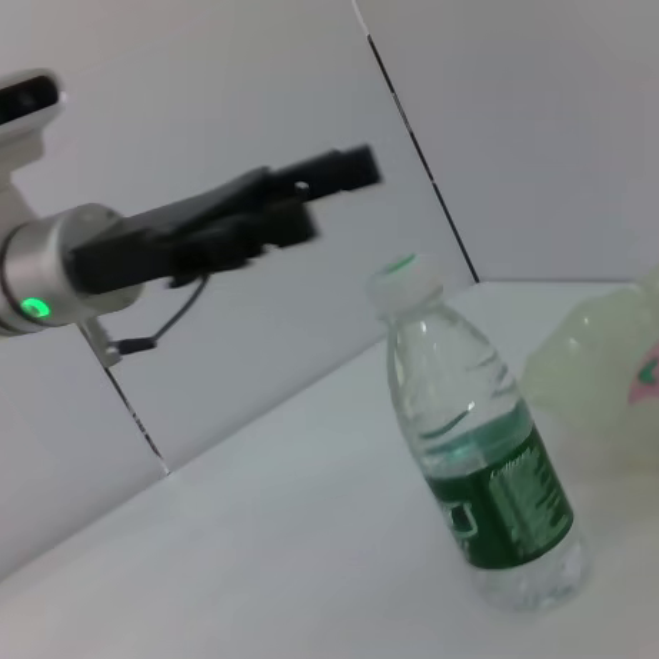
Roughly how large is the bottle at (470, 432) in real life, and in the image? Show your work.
Real size ≈ 18.0 cm
Edges: (391, 265), (551, 604)
Size in the image = √((551 − 391)² + (604 − 265)²) = 375 px
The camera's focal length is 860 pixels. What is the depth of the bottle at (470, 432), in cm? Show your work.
Distance from the camera = focal length × real size / size in the image = 860 × 18.0 / 375 = 41.3 cm
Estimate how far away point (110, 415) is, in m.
0.866
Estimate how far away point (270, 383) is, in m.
0.924
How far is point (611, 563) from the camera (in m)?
0.430
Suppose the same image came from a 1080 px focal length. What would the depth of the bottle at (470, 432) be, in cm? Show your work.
Distance from the camera = focal length × real size / size in the image = 1080 × 18.0 / 375 = 51.8 cm
